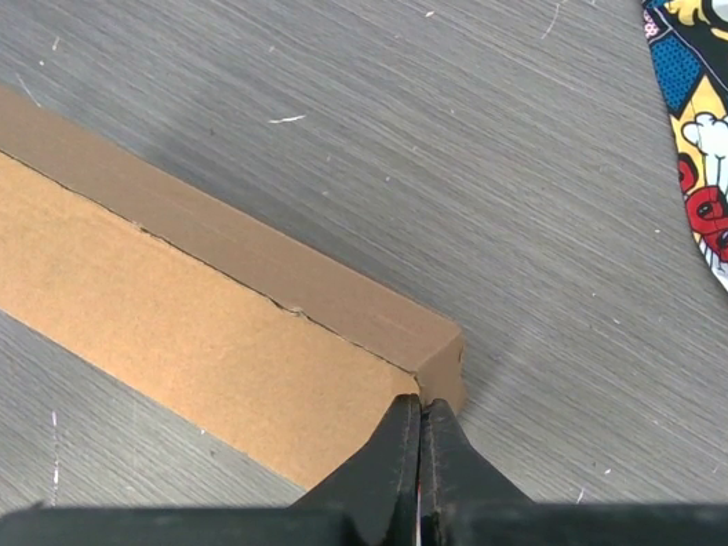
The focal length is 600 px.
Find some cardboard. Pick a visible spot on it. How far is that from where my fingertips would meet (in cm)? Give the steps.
Where the fingertips would meet: pixel (417, 410), depth ≈ 14.9 cm
Cardboard: pixel (248, 331), depth ≈ 19.1 cm
Ahead = object depth - fingertip depth = 19.1 - 14.9 = 4.2 cm
Right of the fingertips ≈ -5.5 cm
Down from the fingertips ≈ -2.0 cm
Distance = √(ahead² + right² + down²) = √(4.2² + (-5.5)² + (-2.0)²) = 7.2 cm
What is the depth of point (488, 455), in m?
0.36
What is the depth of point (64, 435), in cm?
38.1
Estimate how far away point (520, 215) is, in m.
0.38
